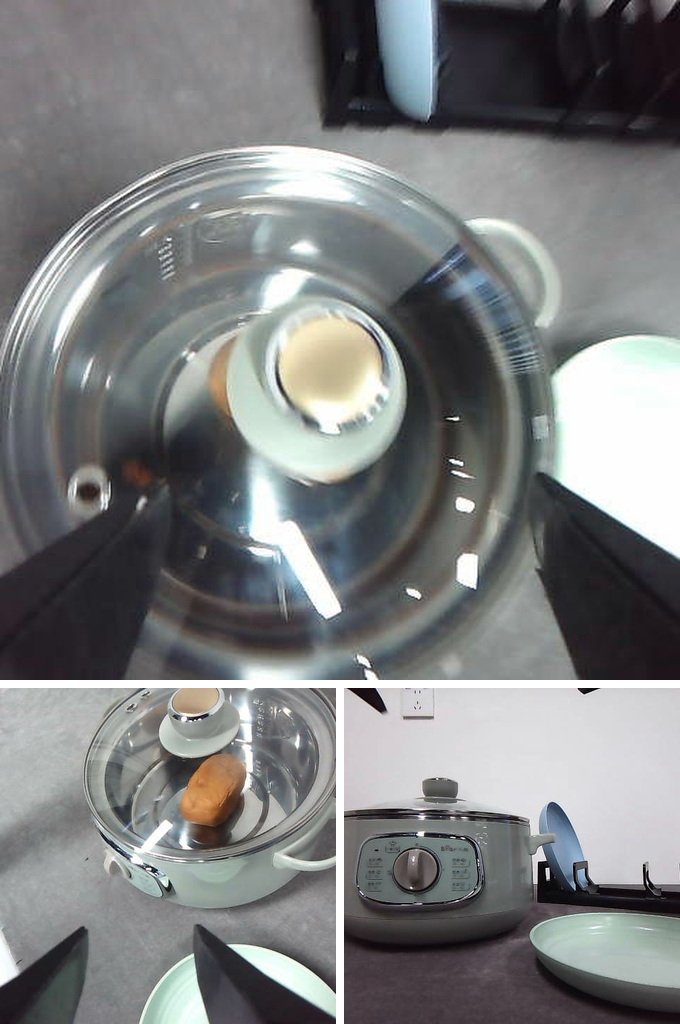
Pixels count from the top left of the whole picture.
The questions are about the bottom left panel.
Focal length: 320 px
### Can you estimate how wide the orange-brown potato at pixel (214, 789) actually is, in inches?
2.3 inches or so.

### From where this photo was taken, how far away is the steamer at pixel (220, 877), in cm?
Maybe 28.4 centimeters.

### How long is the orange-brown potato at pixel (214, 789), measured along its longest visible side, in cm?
close to 8.3 centimeters

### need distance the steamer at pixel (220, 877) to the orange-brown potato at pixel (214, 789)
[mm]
roughly 102 millimeters

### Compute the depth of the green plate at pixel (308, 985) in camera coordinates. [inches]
About 12.1 inches.

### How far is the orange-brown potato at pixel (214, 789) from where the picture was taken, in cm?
The camera is 33.5 centimeters from the orange-brown potato at pixel (214, 789).

